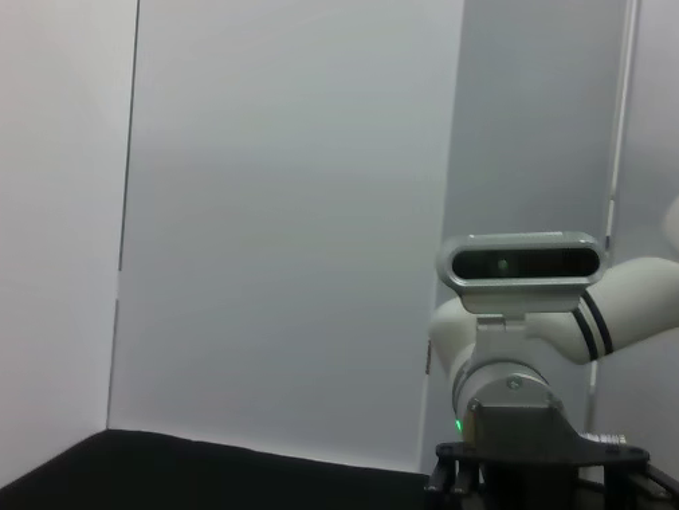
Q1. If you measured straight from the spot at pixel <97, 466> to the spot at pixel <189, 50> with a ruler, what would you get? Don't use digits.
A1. Forty-eight centimetres.

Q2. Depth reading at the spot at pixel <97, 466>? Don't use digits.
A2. Eighty-eight centimetres.

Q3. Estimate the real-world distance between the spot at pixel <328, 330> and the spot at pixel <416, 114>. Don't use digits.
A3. Twenty-seven centimetres.

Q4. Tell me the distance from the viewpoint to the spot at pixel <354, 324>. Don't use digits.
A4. Ninety-five centimetres.

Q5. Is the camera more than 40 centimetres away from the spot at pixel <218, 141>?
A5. Yes.

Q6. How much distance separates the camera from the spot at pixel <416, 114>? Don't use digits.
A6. Ninety-three centimetres.

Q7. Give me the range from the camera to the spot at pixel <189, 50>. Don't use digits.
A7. Ninety-six centimetres.

